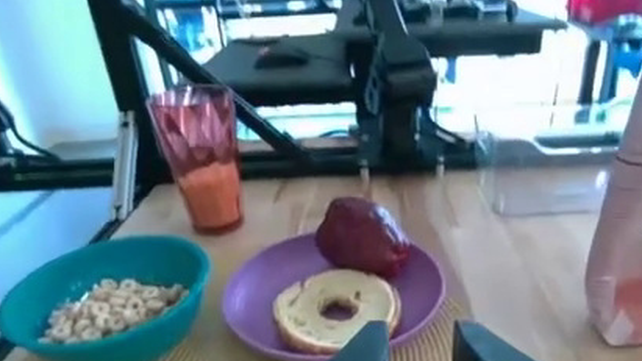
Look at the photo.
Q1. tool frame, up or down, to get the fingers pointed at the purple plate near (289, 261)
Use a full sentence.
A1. For pointing at the purple plate near (289, 261), the required vertical shift in the tool frame is down.

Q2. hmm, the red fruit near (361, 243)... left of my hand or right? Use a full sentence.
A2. The red fruit near (361, 243) lies to the gripper's left.

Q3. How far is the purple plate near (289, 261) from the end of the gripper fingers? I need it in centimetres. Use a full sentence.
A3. The gap between the jaw tips and the purple plate near (289, 261) is about 41.0 centimetres.

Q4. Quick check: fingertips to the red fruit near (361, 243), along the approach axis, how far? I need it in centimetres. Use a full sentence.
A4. Along the gripper's pointing direction, the red fruit near (361, 243) lies ahead of the fingertips by 33.4 centimetres.

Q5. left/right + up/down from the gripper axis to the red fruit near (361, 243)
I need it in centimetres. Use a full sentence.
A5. To center the red fruit near (361, 243) on the tool axis, the gripper moves 2.3 centimetres to the left and 9.3 centimetres down.

